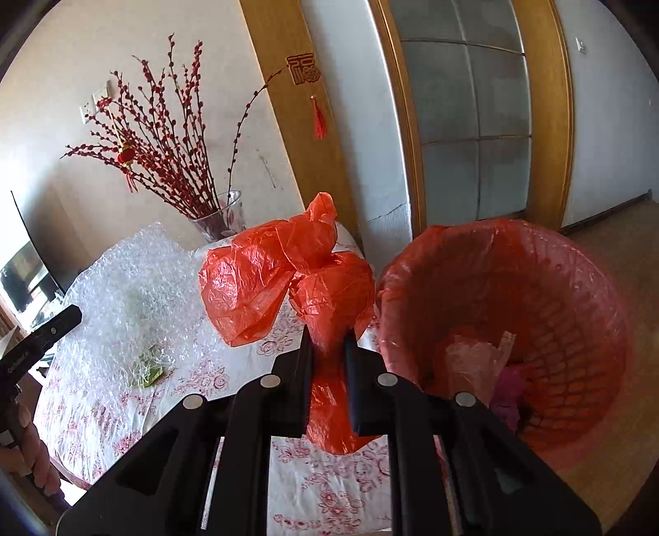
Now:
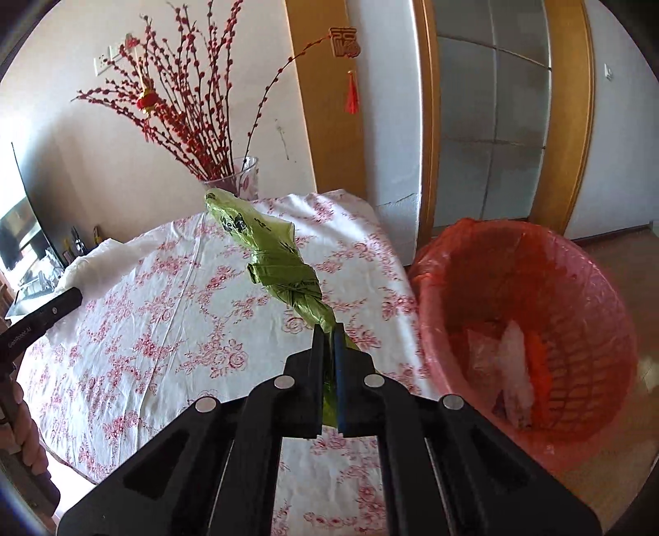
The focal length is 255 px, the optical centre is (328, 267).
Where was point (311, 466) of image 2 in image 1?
[278, 471]
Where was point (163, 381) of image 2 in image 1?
[161, 403]
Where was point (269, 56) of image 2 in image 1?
[241, 88]
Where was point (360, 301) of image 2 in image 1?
hidden
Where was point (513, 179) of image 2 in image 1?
[504, 173]
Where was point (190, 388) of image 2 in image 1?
hidden
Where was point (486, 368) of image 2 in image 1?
[466, 374]
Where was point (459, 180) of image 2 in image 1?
[449, 183]
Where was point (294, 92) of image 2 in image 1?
[270, 120]
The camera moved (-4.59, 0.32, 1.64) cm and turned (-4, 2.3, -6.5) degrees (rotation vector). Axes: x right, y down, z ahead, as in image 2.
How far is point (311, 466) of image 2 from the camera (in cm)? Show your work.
Same point in image 1: (278, 471)
Lens distortion: too large to triangulate
Estimated depth ~ 12.9 cm
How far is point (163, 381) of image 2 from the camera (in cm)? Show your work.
Same point in image 1: (161, 403)
Lens distortion: too large to triangulate
Estimated depth ~ 17.9 cm
